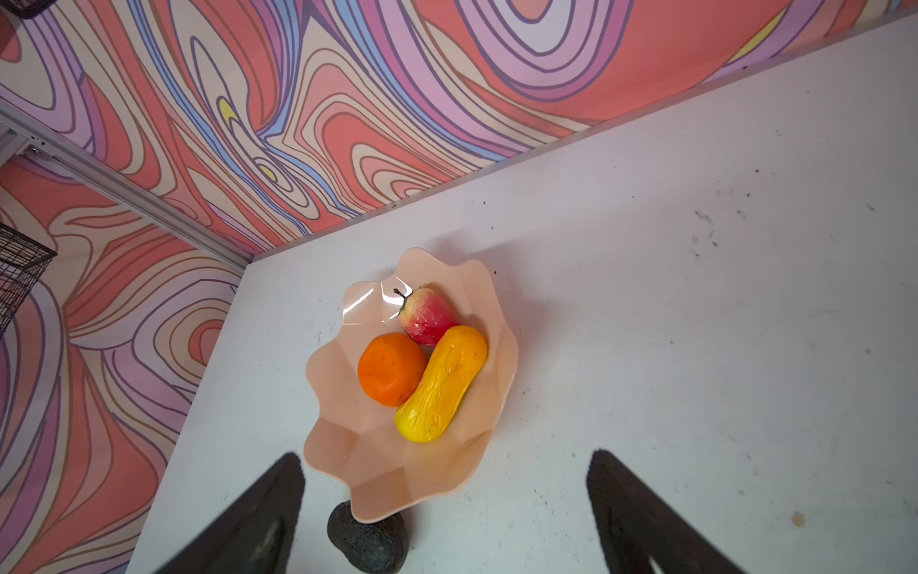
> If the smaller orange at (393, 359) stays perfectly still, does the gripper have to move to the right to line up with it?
No
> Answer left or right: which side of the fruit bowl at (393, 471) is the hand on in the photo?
right
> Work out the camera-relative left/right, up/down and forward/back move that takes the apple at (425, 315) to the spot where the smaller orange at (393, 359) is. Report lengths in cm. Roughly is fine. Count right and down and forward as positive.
(-3, 4, -2)
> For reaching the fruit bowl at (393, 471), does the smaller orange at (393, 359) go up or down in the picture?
down
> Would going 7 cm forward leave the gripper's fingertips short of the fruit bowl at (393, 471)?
Yes
